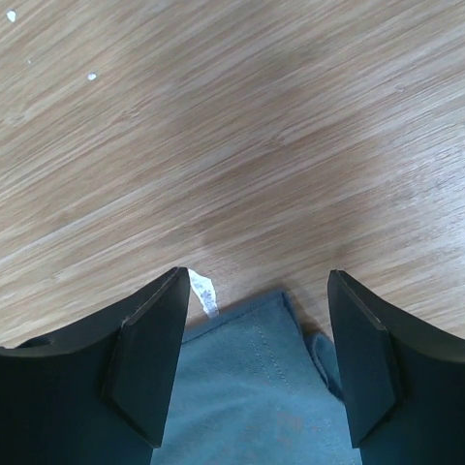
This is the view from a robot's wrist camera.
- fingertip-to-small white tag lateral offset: Left: 0.9 inches.
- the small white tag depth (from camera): 6.8 inches.
